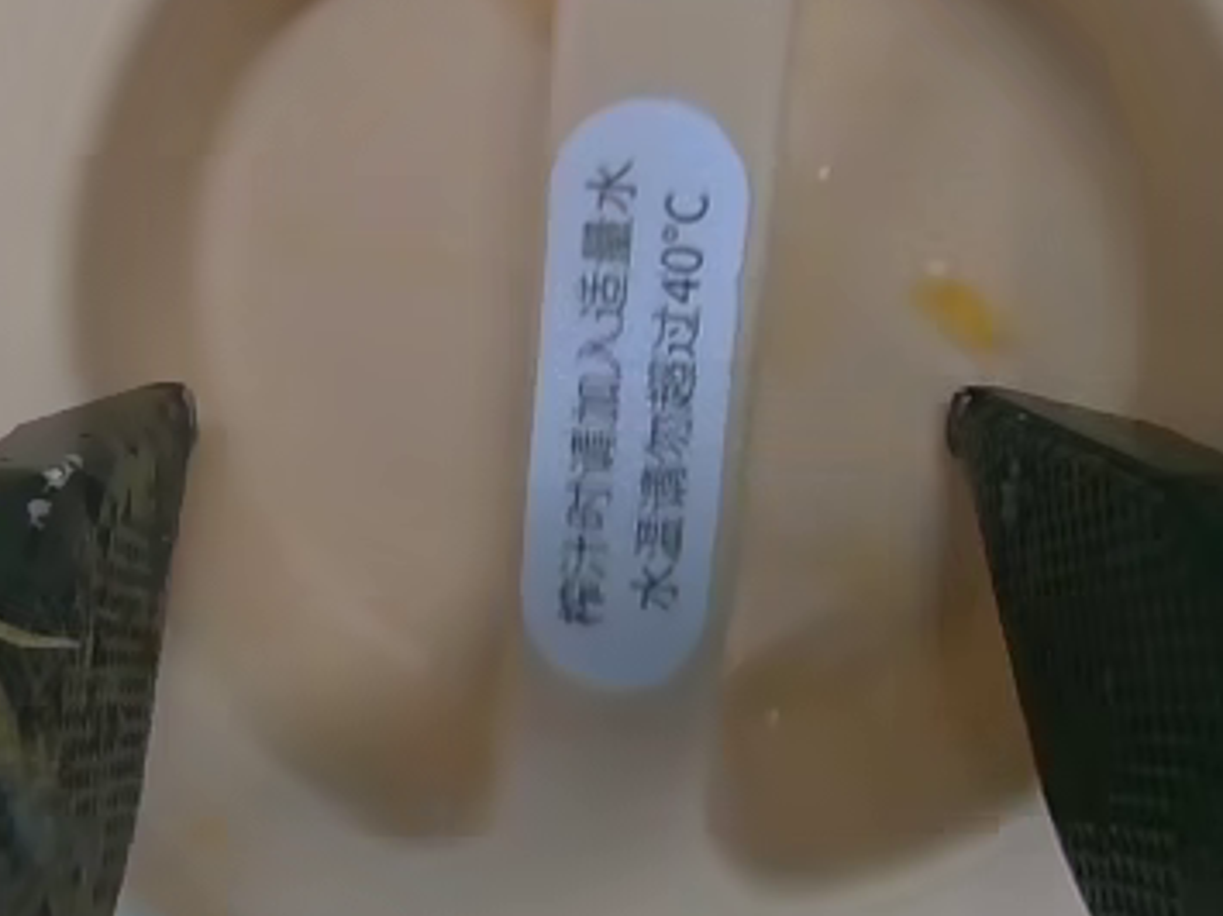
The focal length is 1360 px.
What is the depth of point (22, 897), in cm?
6.7
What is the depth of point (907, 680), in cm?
10.3
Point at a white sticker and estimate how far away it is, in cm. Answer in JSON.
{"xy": [649, 180], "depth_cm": 8.9}
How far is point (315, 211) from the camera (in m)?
0.11
